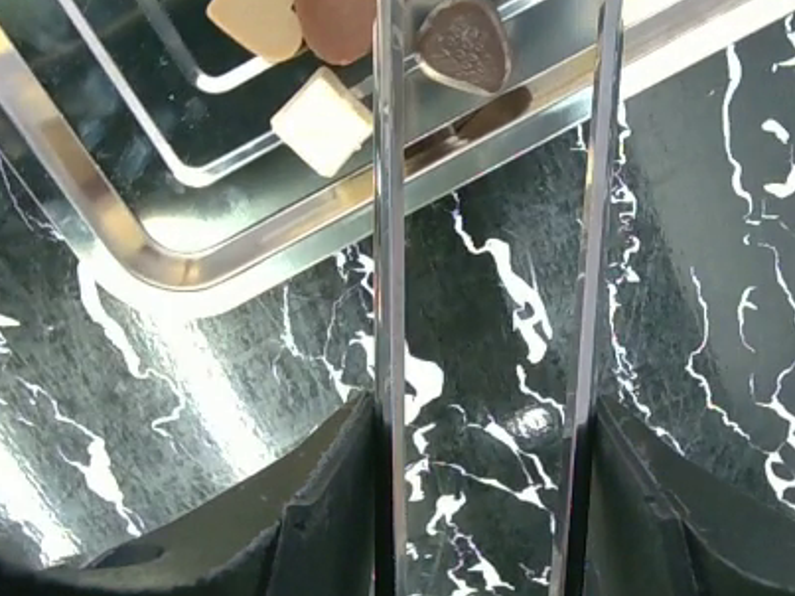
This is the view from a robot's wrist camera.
<question>So how far away from us is the silver tray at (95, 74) in this picture? No need to be exact.</question>
<answer>10 inches</answer>
<question>Exercise: find the lateral displacement from the fingertips to the silver tray. No need to be exact.</question>
<answer>5 inches left</answer>
